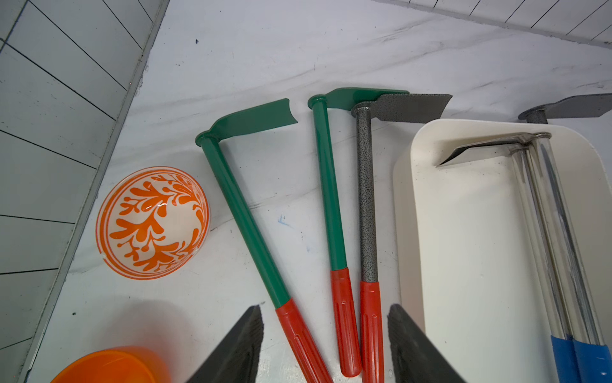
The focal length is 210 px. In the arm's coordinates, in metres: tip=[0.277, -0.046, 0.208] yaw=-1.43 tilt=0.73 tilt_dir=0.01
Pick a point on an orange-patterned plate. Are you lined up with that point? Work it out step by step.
Orange-patterned plate: pixel (151, 225)
Going straight down, the gripper lands at: (298, 273)
Offset right in the picture: about -0.181 m
Offset up in the picture: about 0.056 m
Picture right, in the arm's axes = (cos(yaw), sin(yaw)) = (cos(-1.43), sin(-1.43)) = (0.140, -0.990)
Picture up, in the arm's axes = (-sin(yaw), cos(yaw)) = (0.990, 0.140)
Move = offset right * picture right + offset up * picture up = -0.181 * (0.140, -0.990) + 0.056 * (0.990, 0.140) = (0.030, 0.187) m
New position = tip + move = (0.277, -0.046) + (0.030, 0.187) = (0.307, 0.141) m
Length of the move = sqrt(0.030^2 + 0.187^2) = 0.189 m
Lined up (within 0.02 m)? 0.189 >= 0.02, so no
